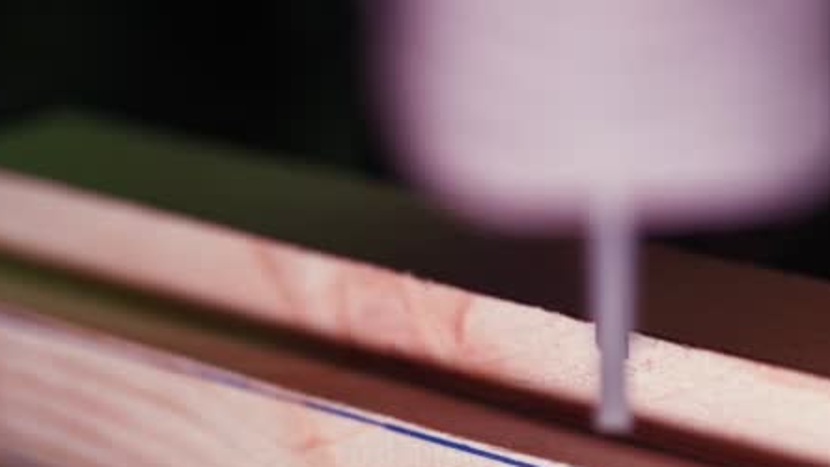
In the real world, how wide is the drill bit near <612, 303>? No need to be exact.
~4 millimeters
